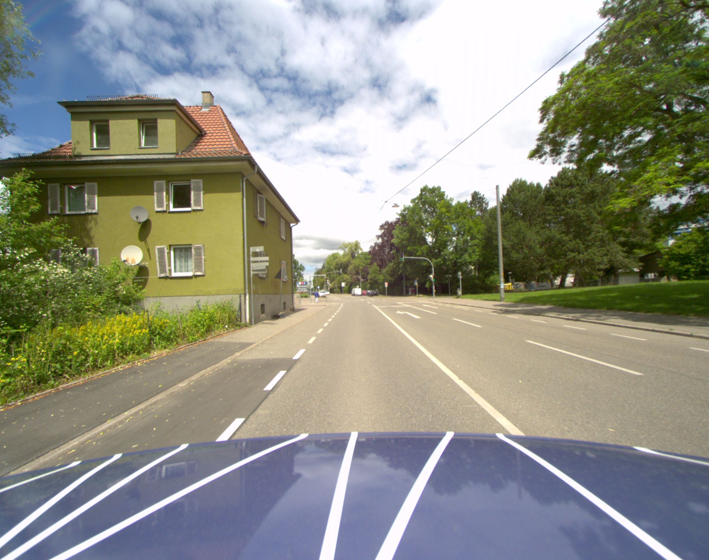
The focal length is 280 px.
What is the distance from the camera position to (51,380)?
183 inches

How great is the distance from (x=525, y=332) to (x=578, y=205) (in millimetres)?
33716

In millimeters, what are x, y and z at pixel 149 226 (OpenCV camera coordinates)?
(-8547, -2218, 11904)

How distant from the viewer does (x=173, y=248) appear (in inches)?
470

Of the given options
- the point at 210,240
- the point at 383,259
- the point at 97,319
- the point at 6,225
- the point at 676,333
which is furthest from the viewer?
the point at 383,259

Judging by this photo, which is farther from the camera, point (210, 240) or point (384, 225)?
point (384, 225)

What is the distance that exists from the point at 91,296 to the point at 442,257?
4979cm

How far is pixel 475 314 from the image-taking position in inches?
650

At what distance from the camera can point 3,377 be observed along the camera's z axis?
4.31 meters

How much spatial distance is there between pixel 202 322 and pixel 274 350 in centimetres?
300

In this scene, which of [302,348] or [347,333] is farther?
[347,333]

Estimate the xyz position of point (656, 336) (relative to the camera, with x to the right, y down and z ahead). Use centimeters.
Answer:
(930, 175, 862)

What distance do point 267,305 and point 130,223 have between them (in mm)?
6727

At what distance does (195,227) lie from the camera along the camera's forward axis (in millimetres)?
11860

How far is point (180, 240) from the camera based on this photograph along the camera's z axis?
38.9 ft

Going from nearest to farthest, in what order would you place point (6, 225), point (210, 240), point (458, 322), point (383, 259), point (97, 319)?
1. point (6, 225)
2. point (97, 319)
3. point (210, 240)
4. point (458, 322)
5. point (383, 259)

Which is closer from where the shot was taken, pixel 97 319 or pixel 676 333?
pixel 97 319

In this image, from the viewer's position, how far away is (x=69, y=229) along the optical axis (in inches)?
471

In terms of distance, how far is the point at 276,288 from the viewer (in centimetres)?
1652

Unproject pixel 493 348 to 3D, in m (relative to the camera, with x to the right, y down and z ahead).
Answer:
(3.70, 1.83, 7.46)

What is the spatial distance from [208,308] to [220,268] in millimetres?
2336

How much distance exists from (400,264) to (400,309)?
33.8 m

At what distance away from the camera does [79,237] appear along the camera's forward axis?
39.1 feet
